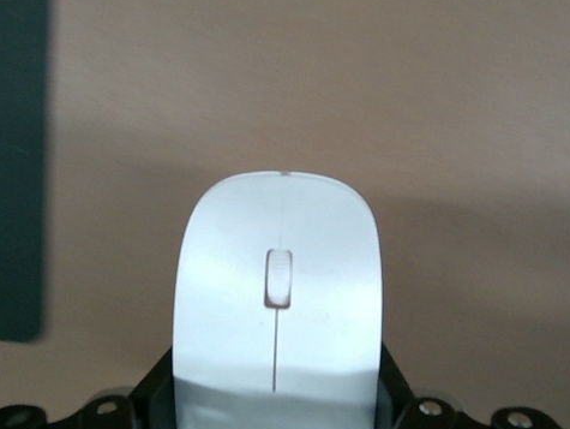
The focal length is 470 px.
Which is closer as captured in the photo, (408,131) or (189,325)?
(189,325)

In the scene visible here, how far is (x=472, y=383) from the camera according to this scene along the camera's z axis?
243mm

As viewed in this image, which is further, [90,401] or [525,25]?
[525,25]

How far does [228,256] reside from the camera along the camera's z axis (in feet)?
0.403

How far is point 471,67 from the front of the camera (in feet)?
0.731

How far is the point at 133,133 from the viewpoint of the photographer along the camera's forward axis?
245 mm

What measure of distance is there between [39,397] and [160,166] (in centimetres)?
15.0

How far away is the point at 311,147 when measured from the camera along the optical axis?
0.774 ft

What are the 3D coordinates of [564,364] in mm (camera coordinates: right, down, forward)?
(146, 79, 237)

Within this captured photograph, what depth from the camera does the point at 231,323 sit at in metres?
0.122

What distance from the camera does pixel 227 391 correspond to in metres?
0.124

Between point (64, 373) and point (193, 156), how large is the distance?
0.143 metres

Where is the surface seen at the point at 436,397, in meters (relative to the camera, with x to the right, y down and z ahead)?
(0.040, 0.048, 0.121)

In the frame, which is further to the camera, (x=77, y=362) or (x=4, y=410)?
(x=77, y=362)

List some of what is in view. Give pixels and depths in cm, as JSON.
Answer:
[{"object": "white mouse", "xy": [277, 329], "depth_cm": 12.1}]

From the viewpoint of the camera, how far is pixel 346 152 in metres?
0.235

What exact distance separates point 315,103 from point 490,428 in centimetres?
16.7

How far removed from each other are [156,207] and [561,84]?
214mm
